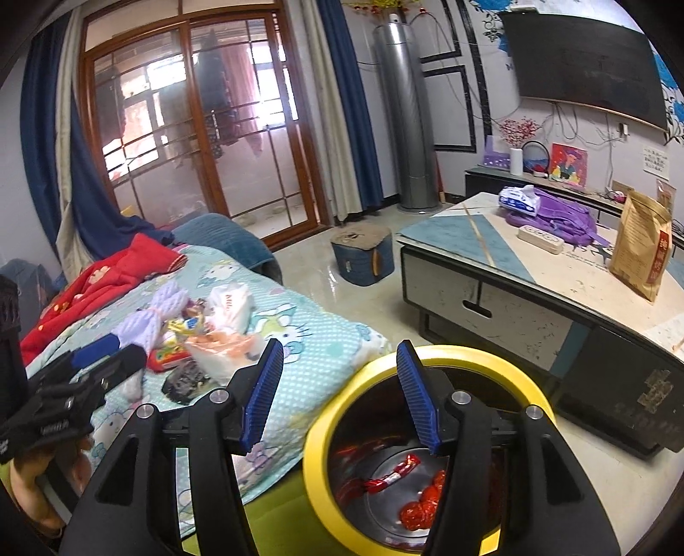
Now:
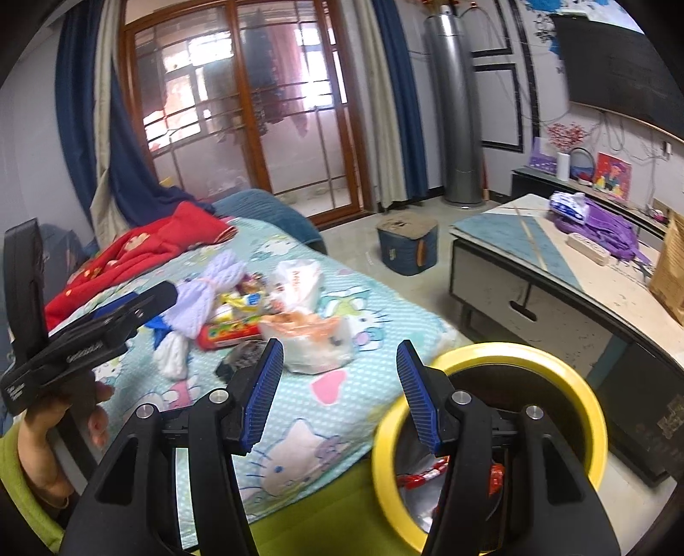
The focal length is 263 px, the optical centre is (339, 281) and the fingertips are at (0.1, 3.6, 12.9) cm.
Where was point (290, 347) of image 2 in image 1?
[213, 364]
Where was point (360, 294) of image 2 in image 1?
[287, 311]
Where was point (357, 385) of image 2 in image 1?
[277, 395]
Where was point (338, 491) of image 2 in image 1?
[279, 496]
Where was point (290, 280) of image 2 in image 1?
[223, 304]
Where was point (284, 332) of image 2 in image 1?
[205, 350]
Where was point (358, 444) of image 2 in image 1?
[290, 450]
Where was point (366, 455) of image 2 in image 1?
[300, 461]
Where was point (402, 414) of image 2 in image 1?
[331, 421]
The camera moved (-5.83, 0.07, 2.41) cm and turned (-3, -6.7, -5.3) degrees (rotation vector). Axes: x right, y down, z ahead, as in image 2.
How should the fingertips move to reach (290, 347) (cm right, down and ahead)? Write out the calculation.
In image 1: (213, 364)
Lens distortion: too large to triangulate
Depth ≈ 21.3 cm
Right of the camera ≈ -4.2 cm
Down from the camera ≈ 5.6 cm
From the fingertips = (right, down, depth) − fingertips = (-4.2, 5.6, 21.3) − (0.1, 3.6, 12.9) = (-4.3, 2.0, 8.4) cm
Between the fingers? no
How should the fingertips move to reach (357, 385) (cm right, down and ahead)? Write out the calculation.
In image 1: (277, 395)
Lens distortion: too large to triangulate
Depth ≈ 21.9 cm
Right of the camera ≈ 1.5 cm
Down from the camera ≈ 9.2 cm
From the fingertips = (right, down, depth) − fingertips = (1.5, 9.2, 21.9) − (0.1, 3.6, 12.9) = (1.4, 5.6, 9.0) cm
Between the fingers? no
